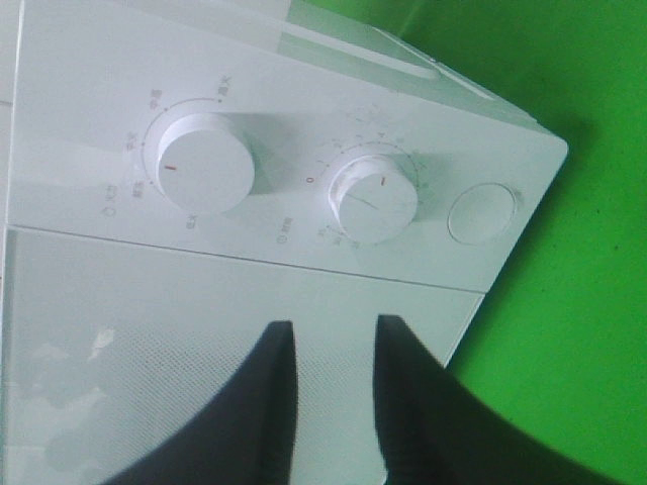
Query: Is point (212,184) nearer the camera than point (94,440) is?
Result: yes
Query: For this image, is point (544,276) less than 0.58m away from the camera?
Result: yes
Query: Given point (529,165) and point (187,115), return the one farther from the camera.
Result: point (529,165)
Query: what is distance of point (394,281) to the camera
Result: 0.257m
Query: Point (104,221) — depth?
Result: 0.212m
